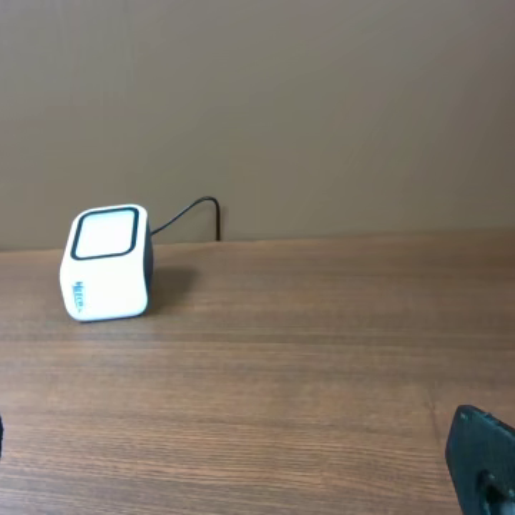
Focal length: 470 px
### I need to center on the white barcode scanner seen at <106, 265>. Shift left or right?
Left

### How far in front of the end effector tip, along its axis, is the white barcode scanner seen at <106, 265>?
Around 0.362 m

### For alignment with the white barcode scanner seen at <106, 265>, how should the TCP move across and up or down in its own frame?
Left by 0.125 m, down by 0.137 m

